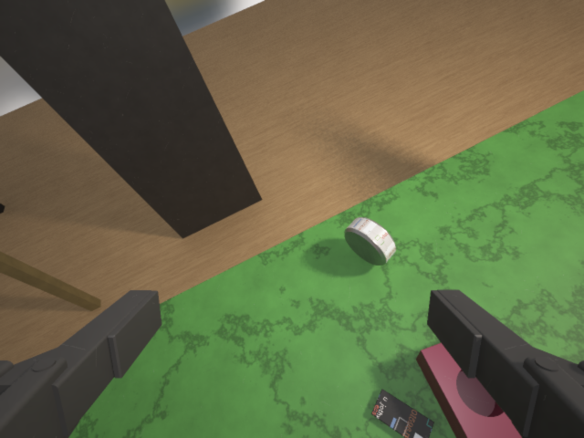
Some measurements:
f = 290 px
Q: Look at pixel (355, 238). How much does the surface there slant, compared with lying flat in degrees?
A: 89
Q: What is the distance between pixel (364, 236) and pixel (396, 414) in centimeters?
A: 23.7
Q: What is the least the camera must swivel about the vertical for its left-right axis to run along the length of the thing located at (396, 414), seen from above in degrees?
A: 34
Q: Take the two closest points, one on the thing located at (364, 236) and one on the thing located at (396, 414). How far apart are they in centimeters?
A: 17.6
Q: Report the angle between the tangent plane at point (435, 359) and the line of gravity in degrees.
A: 90
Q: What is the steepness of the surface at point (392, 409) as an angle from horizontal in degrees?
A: 0
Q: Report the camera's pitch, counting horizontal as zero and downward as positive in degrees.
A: 52
